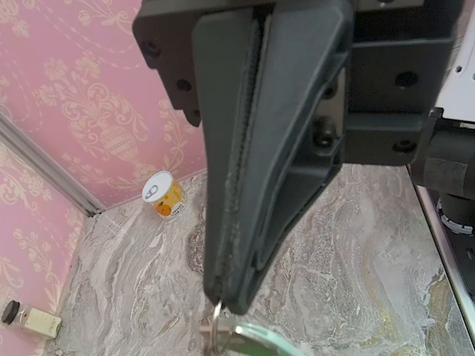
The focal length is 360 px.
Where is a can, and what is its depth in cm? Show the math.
Location: (161, 192)
Opposite edges: (149, 179), (182, 208)
Apparent size = sqrt((182 - 149)^2 + (208 - 179)^2) = 44 px
Actual size: about 8.8 cm
Depth = focal length * actual size / apparent size = 360 * 8.8 / 44 = 72.0 cm
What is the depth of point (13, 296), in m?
0.75
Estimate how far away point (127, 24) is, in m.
0.63
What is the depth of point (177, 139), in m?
0.80
